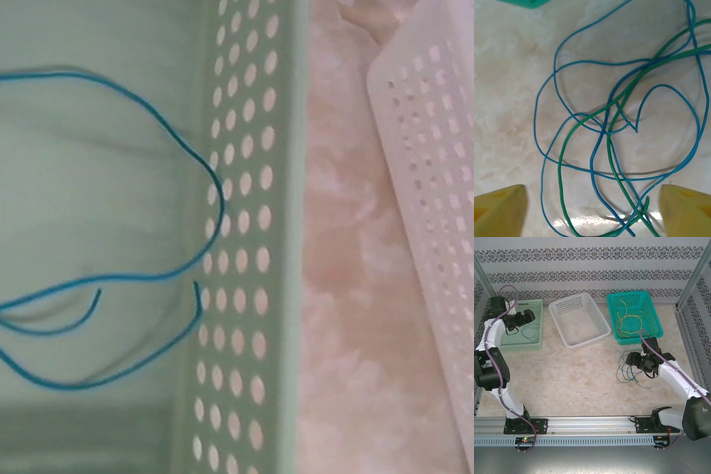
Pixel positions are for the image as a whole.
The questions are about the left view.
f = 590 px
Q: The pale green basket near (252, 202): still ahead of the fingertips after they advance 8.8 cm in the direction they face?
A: Yes
